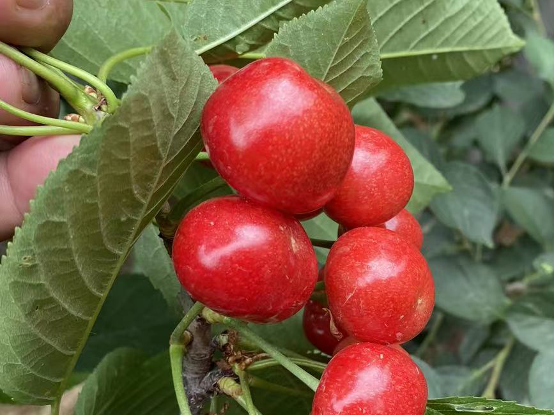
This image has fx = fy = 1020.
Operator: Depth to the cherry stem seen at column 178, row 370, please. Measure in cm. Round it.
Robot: about 18 centimeters
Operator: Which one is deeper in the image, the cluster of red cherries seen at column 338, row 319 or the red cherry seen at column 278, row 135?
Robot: the cluster of red cherries
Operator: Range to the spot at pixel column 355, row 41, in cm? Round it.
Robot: about 17 centimeters
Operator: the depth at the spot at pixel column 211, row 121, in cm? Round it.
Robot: about 15 centimeters
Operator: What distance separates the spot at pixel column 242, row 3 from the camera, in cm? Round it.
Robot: about 18 centimeters
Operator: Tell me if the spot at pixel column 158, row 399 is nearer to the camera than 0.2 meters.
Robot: no
